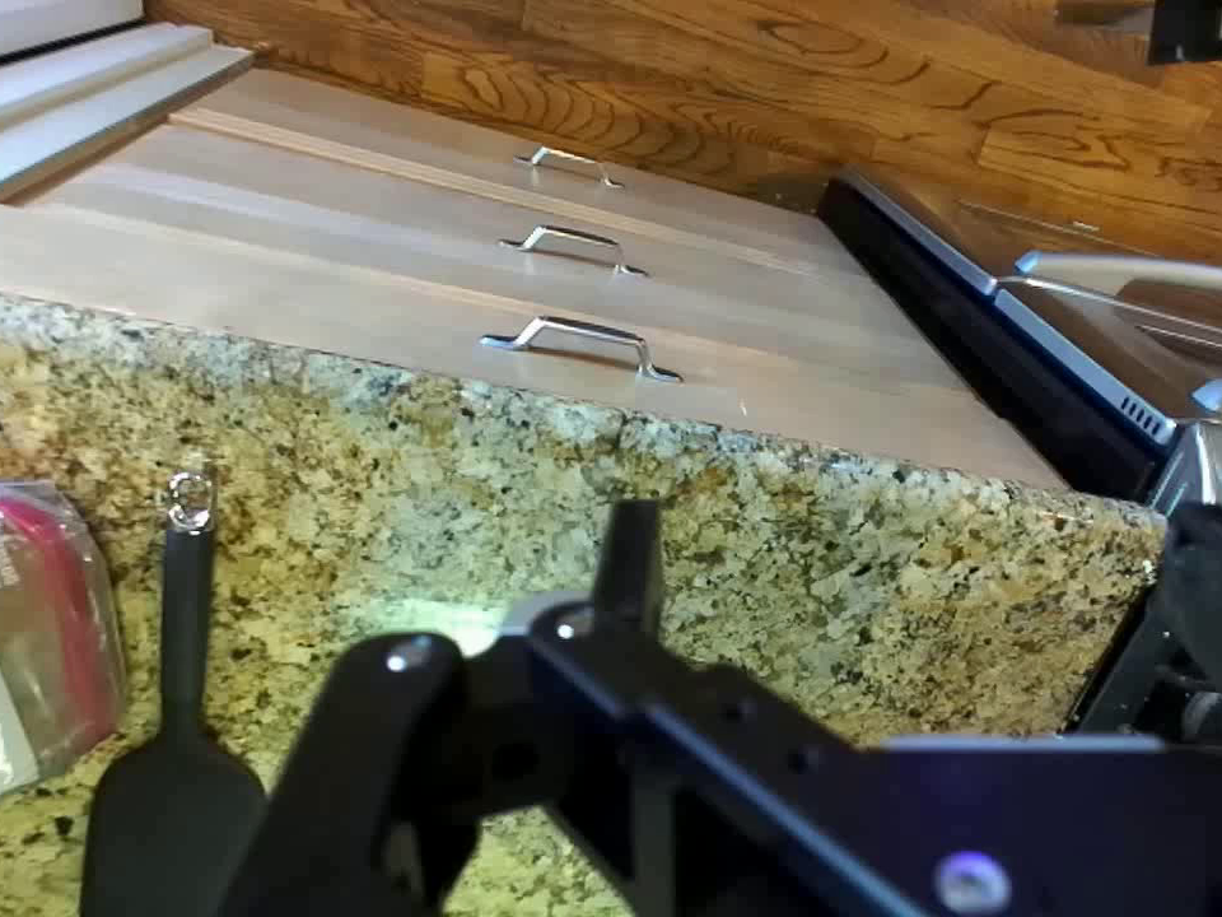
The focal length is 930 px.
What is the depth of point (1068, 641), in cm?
66.5
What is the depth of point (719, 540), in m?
0.56
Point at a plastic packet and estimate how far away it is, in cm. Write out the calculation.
Location: (19, 636)
Endpoints: (22, 482), (22, 789)
Size in the image = 789 - 482 = 307 px
True size: about 15.9 cm
Depth = focal length * true size / size in the image = 930 * 15.9 / 307 = 48.2 cm
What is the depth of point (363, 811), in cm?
8.4
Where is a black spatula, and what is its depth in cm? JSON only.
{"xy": [182, 636], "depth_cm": 51.9}
